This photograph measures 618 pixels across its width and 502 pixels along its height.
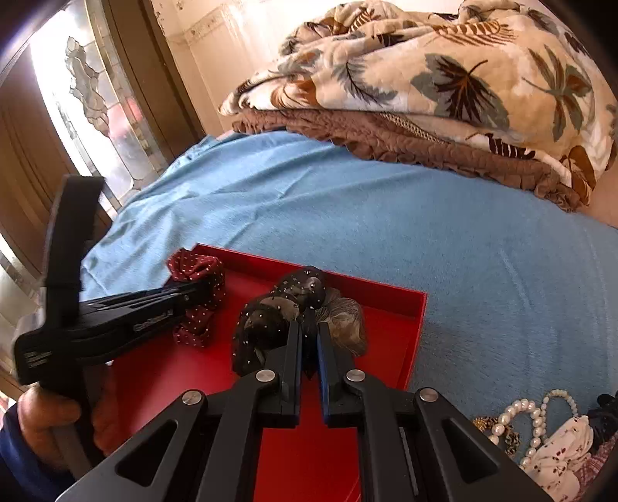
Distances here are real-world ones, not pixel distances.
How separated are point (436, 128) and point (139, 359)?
0.483m

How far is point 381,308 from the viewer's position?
0.182 meters

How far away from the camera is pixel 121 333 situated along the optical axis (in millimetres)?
87

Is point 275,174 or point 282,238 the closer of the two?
point 282,238

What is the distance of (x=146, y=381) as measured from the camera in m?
0.175

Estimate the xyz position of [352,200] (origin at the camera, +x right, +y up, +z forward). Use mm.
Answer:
(60, 84, 289)

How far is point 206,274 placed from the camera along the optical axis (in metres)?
0.197

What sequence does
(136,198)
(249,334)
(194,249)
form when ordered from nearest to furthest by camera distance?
1. (249,334)
2. (194,249)
3. (136,198)

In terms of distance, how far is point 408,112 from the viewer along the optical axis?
26.7 cm

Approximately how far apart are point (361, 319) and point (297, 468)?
0.113m

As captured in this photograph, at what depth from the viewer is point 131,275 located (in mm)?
299

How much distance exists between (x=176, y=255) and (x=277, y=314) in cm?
14.4

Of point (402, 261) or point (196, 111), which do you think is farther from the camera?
point (196, 111)

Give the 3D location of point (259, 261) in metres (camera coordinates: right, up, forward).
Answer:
(-0.041, 0.005, 0.209)

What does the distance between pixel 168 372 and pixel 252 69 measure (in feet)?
3.229

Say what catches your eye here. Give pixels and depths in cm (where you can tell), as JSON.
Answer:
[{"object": "dark beaded scrunchie", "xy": [270, 309], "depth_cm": 12.5}, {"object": "blue cloth", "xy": [386, 216], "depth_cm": 25.9}, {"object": "red tray", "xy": [415, 321]}, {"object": "leaf-print blanket", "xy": [464, 77]}]

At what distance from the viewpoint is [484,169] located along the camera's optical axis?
0.264 meters

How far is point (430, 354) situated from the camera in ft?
0.504
